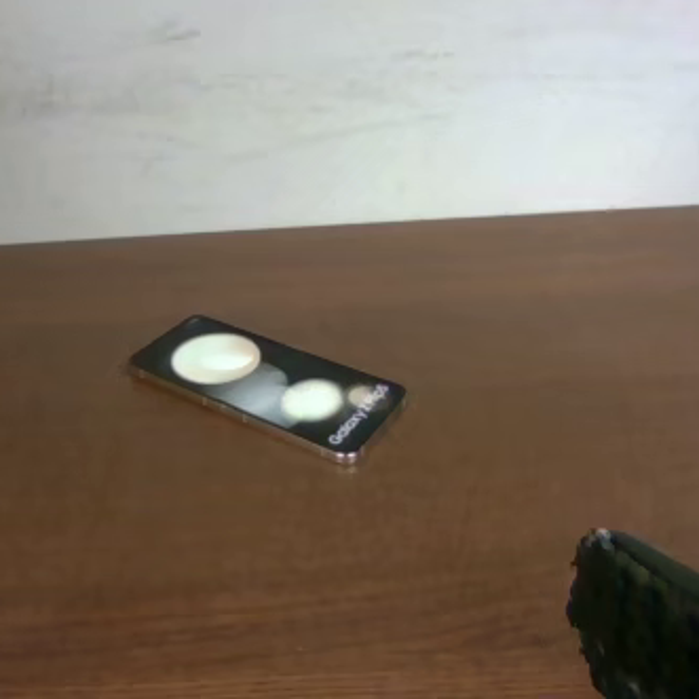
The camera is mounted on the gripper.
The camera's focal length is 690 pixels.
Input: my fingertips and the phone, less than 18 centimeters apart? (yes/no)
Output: No
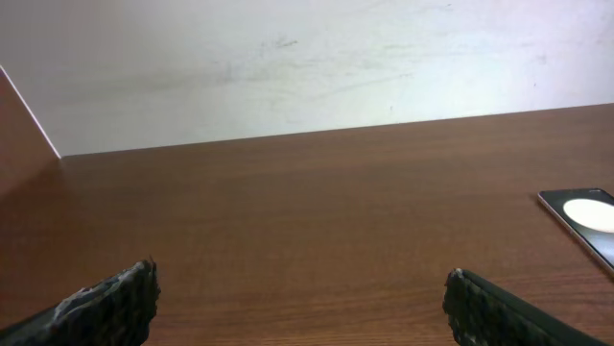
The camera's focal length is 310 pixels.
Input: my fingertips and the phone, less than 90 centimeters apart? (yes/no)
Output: Yes
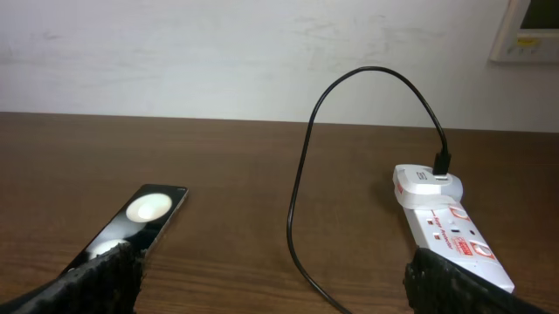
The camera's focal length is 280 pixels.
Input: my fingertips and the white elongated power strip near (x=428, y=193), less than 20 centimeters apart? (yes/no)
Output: No
